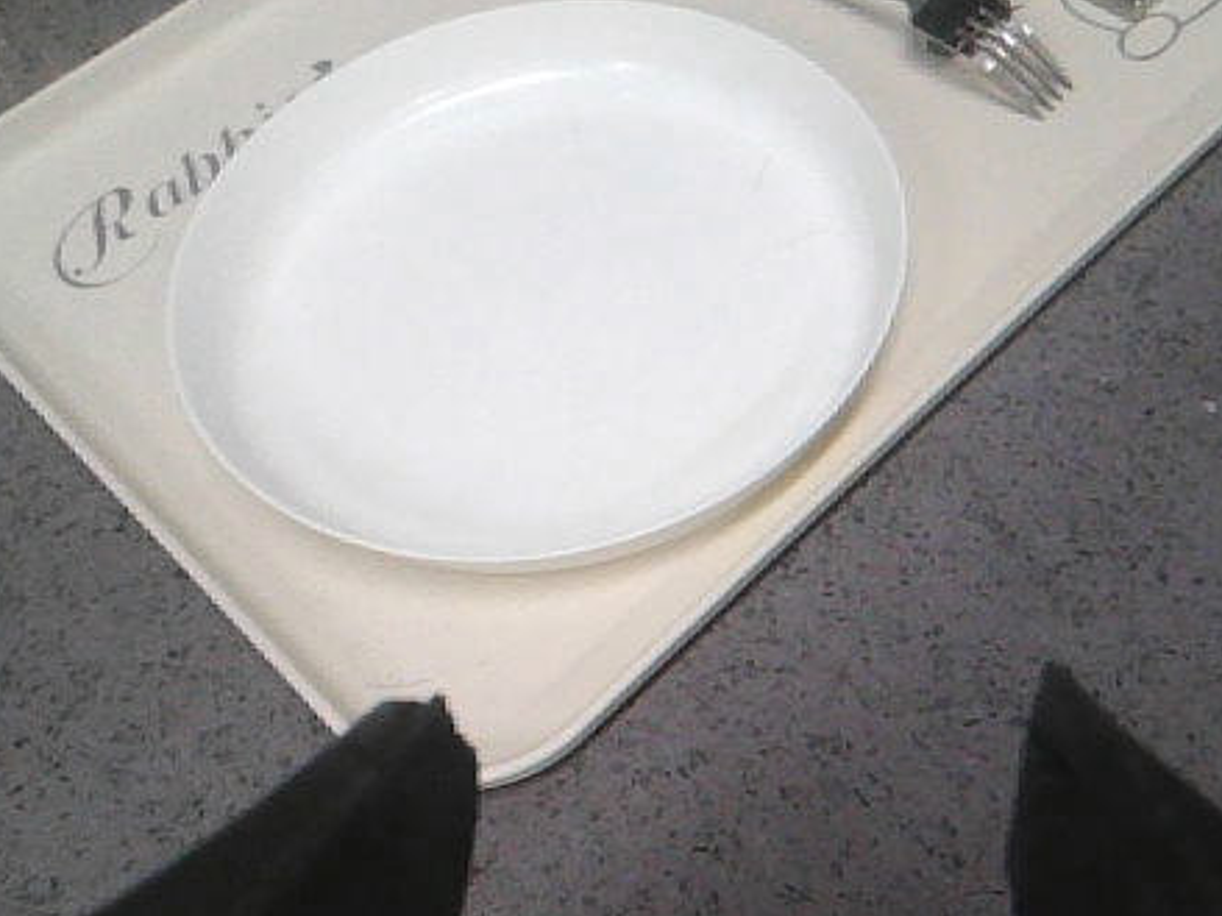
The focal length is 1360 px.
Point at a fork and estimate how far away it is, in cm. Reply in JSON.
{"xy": [967, 20], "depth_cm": 38.1}
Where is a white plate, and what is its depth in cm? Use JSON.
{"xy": [552, 271], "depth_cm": 35.9}
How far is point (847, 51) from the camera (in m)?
0.400
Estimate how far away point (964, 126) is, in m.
0.379
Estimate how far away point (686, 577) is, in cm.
30.8
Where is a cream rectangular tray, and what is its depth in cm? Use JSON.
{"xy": [37, 229], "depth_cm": 38.7}
